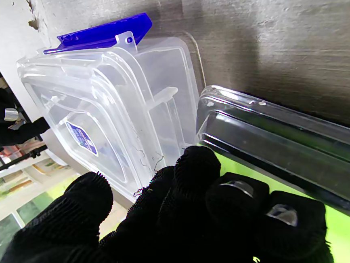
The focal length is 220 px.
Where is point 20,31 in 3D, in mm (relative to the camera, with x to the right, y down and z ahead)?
(-280, -181, 379)

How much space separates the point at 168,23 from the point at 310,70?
102mm

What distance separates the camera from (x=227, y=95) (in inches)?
5.11

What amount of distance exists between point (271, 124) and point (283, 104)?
0.039m

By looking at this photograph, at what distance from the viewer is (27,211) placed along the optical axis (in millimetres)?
583

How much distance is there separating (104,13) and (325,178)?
0.220 m

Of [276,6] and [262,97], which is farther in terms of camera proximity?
[262,97]

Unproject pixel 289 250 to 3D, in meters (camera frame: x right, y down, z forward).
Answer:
(0.041, 0.043, 0.081)

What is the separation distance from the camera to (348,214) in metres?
0.102

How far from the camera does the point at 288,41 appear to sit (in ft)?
0.425

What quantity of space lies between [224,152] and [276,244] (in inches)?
2.13

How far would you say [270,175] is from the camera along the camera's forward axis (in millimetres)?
116

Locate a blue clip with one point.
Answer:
(103, 30)

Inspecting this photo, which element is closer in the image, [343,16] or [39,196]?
[343,16]

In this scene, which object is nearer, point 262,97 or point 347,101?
point 347,101

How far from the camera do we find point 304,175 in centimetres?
10.8

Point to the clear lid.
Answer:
[87,123]

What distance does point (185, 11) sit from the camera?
0.159 m

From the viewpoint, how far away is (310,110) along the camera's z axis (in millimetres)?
141
